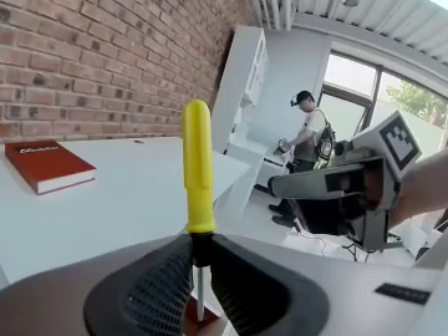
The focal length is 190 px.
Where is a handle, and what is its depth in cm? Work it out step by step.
Pixel: (197, 163)
Opposite edges: (197, 100), (199, 233)
Apparent span = √((199 - 197)² + (233 - 100)²) = 133 px
Actual span ≈ 8.5 cm
Depth = focal length × actual span / apparent span = 190 × 8.5 / 133 = 12.1 cm
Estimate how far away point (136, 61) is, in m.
0.898
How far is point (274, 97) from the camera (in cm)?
275.8
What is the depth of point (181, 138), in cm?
143.8
